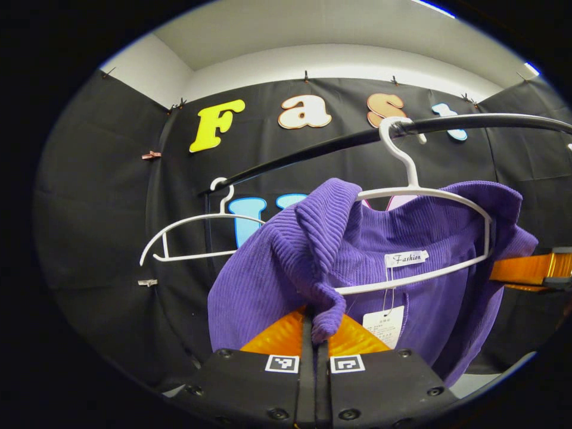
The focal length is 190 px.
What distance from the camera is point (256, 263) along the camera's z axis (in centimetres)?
14.1

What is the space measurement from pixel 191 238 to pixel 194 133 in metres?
0.596

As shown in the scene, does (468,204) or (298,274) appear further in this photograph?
(468,204)

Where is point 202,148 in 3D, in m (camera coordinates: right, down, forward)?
(-0.420, -0.360, 0.820)

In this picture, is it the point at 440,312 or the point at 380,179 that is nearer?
the point at 440,312

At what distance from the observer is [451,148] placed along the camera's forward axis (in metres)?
0.606

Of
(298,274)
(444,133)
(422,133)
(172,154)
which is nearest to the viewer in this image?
(298,274)

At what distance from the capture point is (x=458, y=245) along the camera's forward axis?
0.522ft

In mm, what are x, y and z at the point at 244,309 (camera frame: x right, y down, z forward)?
(-35, 82, 127)

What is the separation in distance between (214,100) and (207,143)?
0.351 m

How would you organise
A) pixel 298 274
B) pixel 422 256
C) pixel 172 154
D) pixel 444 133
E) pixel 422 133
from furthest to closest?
pixel 172 154 > pixel 444 133 > pixel 422 256 > pixel 422 133 > pixel 298 274

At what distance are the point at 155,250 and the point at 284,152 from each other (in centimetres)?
82.3

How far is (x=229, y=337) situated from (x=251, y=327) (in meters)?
0.025

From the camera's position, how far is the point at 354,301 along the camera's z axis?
6.52 inches

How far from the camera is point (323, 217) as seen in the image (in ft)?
0.372

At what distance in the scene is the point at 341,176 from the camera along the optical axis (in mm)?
714

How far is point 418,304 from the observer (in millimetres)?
164

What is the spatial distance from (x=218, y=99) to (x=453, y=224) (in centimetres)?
118.8

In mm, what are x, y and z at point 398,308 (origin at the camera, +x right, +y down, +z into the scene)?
(121, 122, 161)

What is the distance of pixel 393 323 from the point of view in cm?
15.7

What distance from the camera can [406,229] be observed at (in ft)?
0.600

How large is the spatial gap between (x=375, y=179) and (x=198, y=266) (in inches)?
35.34

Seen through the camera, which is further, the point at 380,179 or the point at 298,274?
the point at 380,179
